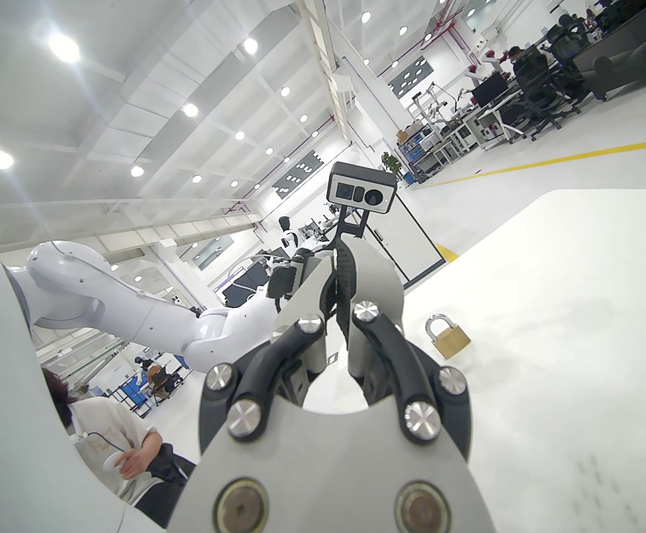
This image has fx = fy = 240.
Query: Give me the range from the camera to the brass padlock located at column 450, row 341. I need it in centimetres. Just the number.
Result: 32.7
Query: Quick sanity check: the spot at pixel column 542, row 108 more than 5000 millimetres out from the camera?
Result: nope
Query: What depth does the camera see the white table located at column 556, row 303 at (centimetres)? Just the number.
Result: 27.5
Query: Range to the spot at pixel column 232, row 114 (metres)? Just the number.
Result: 3.968
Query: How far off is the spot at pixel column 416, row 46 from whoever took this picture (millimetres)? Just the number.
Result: 5479
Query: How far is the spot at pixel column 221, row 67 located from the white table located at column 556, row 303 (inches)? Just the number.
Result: 164.2
